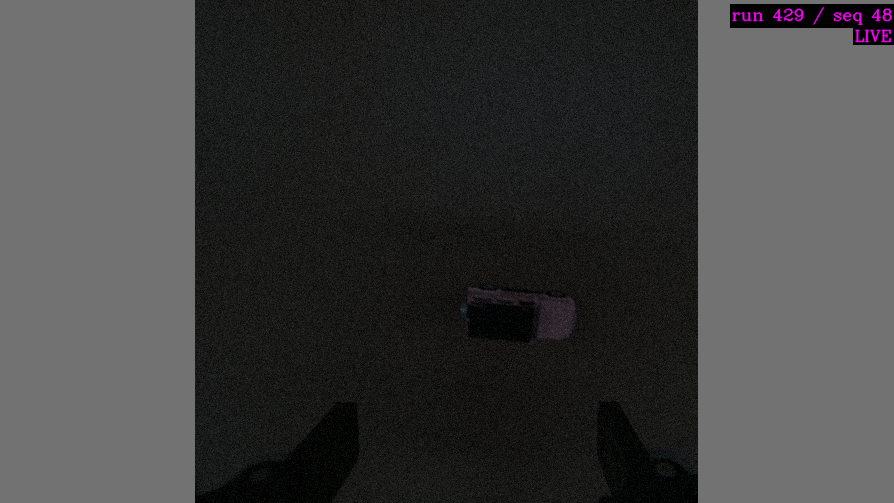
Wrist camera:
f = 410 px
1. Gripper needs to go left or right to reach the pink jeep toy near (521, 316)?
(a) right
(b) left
(a) right
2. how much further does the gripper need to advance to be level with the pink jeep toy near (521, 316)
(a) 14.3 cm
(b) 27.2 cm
(b) 27.2 cm
